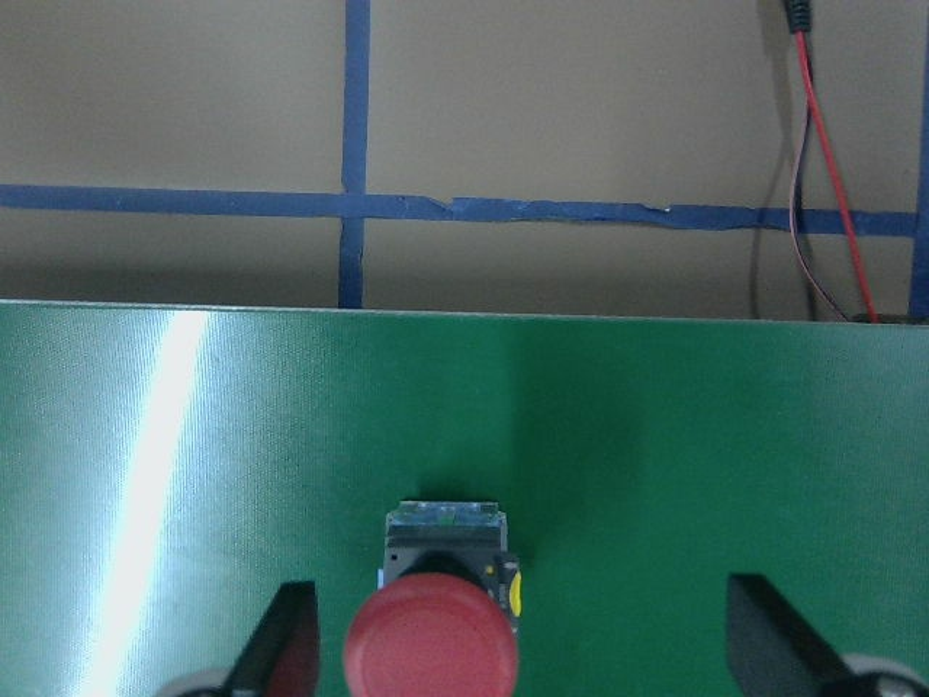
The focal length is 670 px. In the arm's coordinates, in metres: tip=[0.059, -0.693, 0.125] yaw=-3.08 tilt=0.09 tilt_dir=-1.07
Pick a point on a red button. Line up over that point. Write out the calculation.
Red button: pixel (427, 638)
Where the gripper would land: (513, 539)
Offset right in the image: about -0.022 m
Offset up in the image: about -0.012 m
Image right, in the arm's axes = (cos(yaw), sin(yaw)) = (cos(-3.08), sin(-3.08)) = (-0.998, -0.062)
Image up, in the arm's axes = (-sin(yaw), cos(yaw)) = (0.062, -0.998)
Move = offset right * image right + offset up * image up = -0.022 * (-0.998, -0.062) + (-0.012) * (0.062, -0.998) = (0.021, 0.013) m
Goal = tip + move = (0.059, -0.693) + (0.021, 0.013) = (0.080, -0.680) m
Distance to move = sqrt(0.021^2 + 0.013^2) = 0.025 m
Already lined up (within 0.02 m)? 0.025 >= 0.02, so no
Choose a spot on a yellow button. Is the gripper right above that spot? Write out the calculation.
Yellow button: pixel (517, 580)
Where the gripper would land: (513, 539)
Offset right in the image: about 0.001 m
Offset up in the image: about -0.013 m
Image right, in the arm's axes = (cos(yaw), sin(yaw)) = (cos(-3.08), sin(-3.08)) = (-0.998, -0.062)
Image up, in the arm's axes = (-sin(yaw), cos(yaw)) = (0.062, -0.998)
Move = offset right * image right + offset up * image up = 0.001 * (-0.998, -0.062) + (-0.013) * (0.062, -0.998) = (-0.002, 0.013) m
Goal = tip + move = (0.059, -0.693) + (-0.002, 0.013) = (0.057, -0.680) m
Distance to move = sqrt((-0.002)^2 + 0.013^2) = 0.013 m
Lined up (within 0.02 m)? 0.013 < 0.02, so yes
